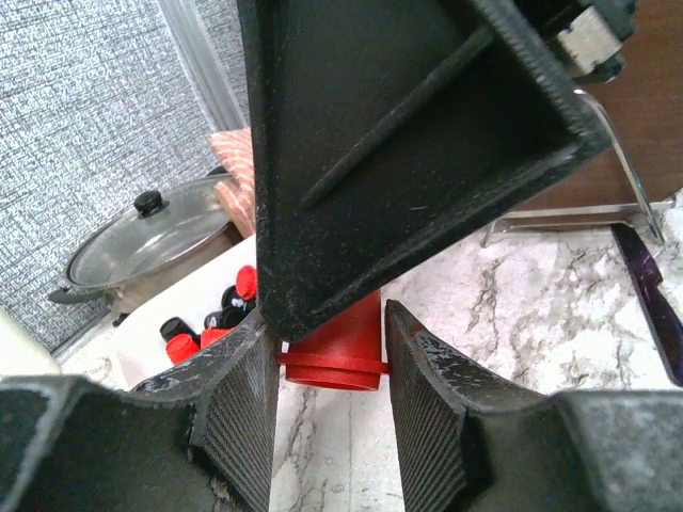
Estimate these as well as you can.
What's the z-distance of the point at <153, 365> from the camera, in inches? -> It's about 17.0 inches away.
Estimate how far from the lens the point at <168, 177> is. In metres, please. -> I'd say 0.730 metres.
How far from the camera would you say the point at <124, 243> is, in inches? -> The depth is 24.3 inches.
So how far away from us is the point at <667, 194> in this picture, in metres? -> 0.364 metres or so.
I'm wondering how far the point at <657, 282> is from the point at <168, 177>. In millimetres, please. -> Around 704 millimetres.
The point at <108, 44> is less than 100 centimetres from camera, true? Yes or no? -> yes
